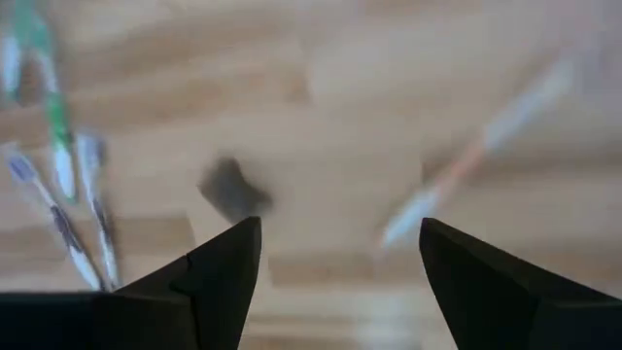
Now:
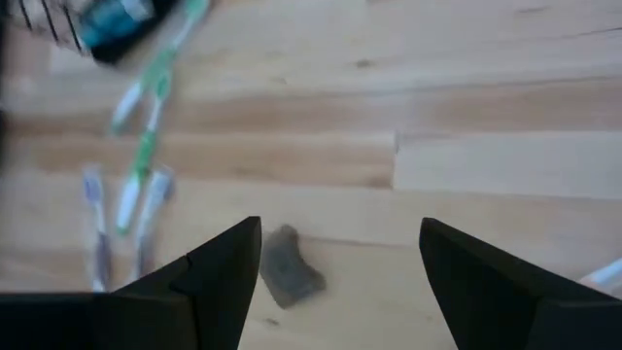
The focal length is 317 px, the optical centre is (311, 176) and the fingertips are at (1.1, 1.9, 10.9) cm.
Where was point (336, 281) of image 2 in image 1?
[281, 194]
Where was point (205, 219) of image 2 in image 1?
[149, 170]
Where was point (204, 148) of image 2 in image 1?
[118, 99]
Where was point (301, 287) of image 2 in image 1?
[252, 207]
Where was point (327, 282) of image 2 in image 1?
[272, 198]
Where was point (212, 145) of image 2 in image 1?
[125, 94]
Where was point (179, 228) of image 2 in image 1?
[126, 184]
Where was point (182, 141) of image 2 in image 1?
[92, 96]
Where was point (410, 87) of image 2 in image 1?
out of view
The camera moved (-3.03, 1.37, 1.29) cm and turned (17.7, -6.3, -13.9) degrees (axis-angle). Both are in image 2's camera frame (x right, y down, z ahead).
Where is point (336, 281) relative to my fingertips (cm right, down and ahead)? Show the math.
Same point in image 1: (281, 194)
Lens distortion: small
Without the rotation = (281, 194) rotated by (-17.7, 6.3, 13.9) degrees = (299, 292)
Disparity in x = 299 − 336 = -37 px
Pixels from centre = 299 − 311 = -12 px
Depth = (focal length × move right − pixels from centre × move ahead) ÷ disparity = (317 × (-3.03) − (-12) × 1.29) ÷ (-37) = (-960.51 − (-15.48)) ÷ (-37) = -945.03 ÷ (-37) = 25.5 cm
Right of the camera = (x − centre x) × depth ÷ focal length = (336 − 311) × 25.5 ÷ 317 = 2.0 cm
Down from the camera = (y − centre y) × depth ÷ focal length = (281 − 176) × 25.5 ÷ 317 = 8.4 cm
Offset = (right, down, depth) − fingertips = (2.0, 8.4, 25.5) − (1.1, 1.9, 10.9) = (0.9, 6.5, 14.6) cm
Between the fingers? no
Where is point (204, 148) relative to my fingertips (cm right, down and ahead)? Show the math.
Same point in image 1: (118, 99)
Lens distortion: small, but the parallax is too slight for a reliable depth
Depth by eye ≈ 31.6 cm
Right of the camera = (x − centre x) × depth ÷ focal length = (204 − 311) × 31.6 ÷ 317 = -10.7 cm
Down from the camera = (y − centre y) × depth ÷ focal length = (148 − 176) × 31.6 ÷ 317 = -2.8 cm
Offset = (right, down, depth) − fingertips = (-10.7, -2.8, 31.6) − (1.1, 1.9, 10.9) = (-11.8, -4.7, 20.7) cm
Between the fingers? no
